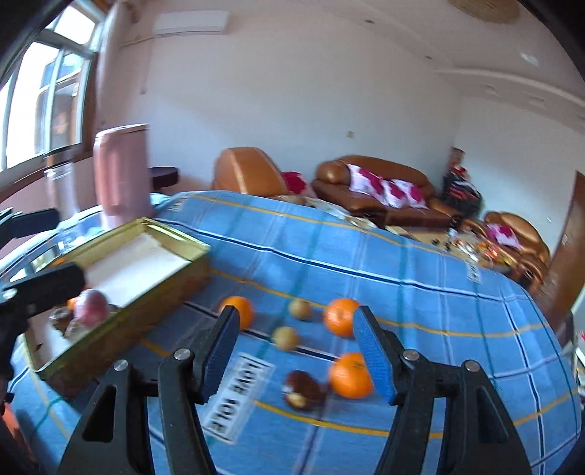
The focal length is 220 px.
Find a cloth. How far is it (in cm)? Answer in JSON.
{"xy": [273, 251], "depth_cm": 36.8}
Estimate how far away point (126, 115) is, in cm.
154.6
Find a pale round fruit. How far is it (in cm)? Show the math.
Pixel: (285, 337)
Edges: (277, 328), (295, 349)
Size in the image = √((295 - 277)² + (349 - 328)²) = 28 px
True size ≈ 2.8 cm
Distance from the camera = focal length × true size / size in the image = 220 × 2.8 / 28 = 22.0 cm
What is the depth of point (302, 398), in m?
0.152
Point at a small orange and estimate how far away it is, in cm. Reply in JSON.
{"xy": [350, 380], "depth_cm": 16.9}
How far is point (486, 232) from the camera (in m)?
2.208
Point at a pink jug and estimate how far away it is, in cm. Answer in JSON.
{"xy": [120, 160], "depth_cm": 31.0}
